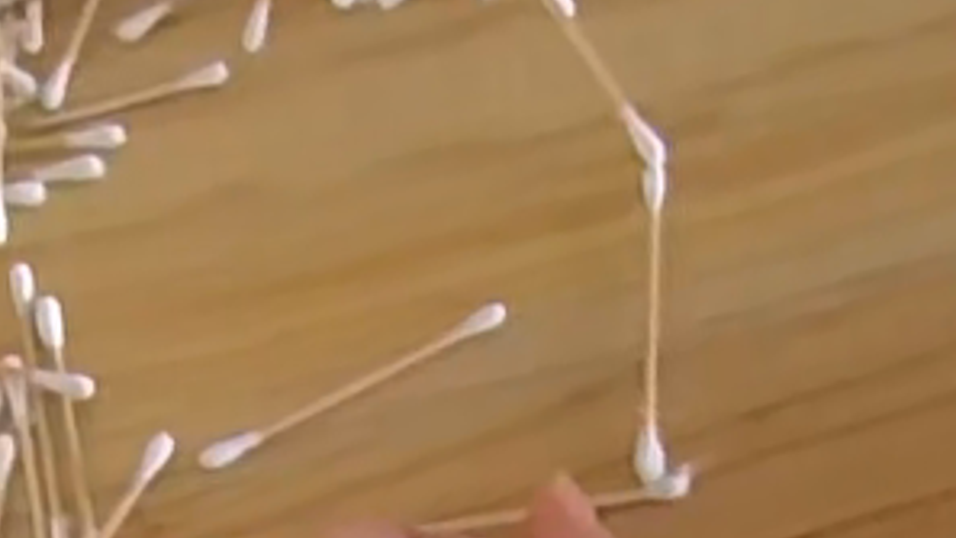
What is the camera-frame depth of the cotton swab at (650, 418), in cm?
38.1
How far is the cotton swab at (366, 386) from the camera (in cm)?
38.0
